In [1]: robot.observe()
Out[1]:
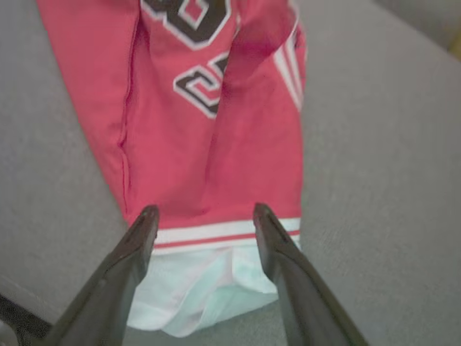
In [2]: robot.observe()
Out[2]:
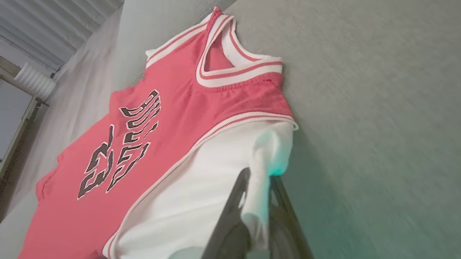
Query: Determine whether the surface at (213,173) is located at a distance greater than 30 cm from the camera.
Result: No
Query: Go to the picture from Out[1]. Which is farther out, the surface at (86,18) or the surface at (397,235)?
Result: The surface at (397,235)
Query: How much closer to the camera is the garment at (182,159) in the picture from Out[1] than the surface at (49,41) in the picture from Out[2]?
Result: 337.9 cm
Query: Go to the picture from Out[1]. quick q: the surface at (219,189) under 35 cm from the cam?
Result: Yes
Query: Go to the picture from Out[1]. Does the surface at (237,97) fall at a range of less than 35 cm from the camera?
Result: Yes
